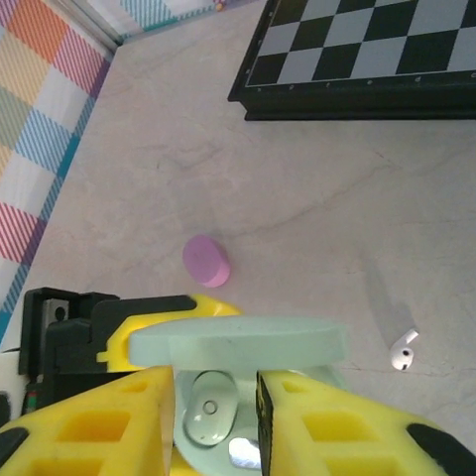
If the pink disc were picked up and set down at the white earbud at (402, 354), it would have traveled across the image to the right.
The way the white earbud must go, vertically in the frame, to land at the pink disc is up.
